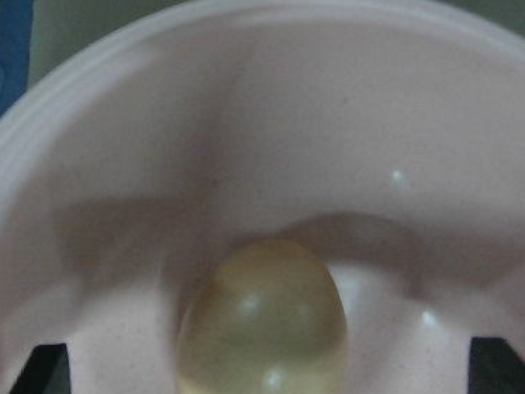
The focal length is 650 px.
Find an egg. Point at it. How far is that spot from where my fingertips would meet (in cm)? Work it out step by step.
Where the fingertips would meet: pixel (263, 358), depth ≈ 16.0 cm
Egg: pixel (261, 348), depth ≈ 15.5 cm
Ahead = object depth - fingertip depth = 15.5 - 16.0 = -0.5 cm
Right of the fingertips ≈ -0.1 cm
Down from the fingertips ≈ -0.4 cm
Straight-line distance = √(ahead² + right² + down²) = √((-0.5)² + (-0.1)² + (-0.4)²) = 0.6 cm
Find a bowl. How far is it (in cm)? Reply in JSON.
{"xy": [473, 199], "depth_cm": 16.7}
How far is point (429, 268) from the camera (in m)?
0.181
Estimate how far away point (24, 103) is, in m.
0.112
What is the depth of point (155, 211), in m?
0.176
